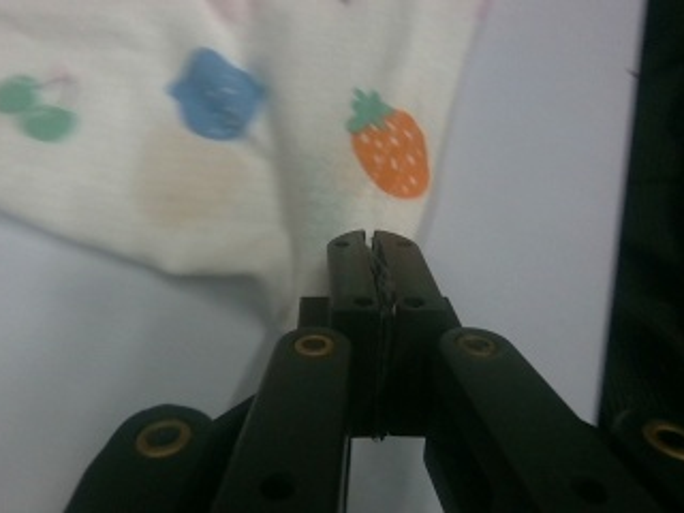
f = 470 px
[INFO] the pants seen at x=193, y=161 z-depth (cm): 12.7
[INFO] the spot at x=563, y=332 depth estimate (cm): 12.1
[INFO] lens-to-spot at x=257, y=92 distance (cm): 13.5
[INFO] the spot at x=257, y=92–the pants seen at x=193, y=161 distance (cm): 2.8
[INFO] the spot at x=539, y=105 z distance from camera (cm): 14.5
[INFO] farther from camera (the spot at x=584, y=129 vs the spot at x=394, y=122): spot at x=584, y=129
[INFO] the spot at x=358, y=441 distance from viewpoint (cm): 10.7
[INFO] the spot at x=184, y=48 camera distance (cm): 13.9
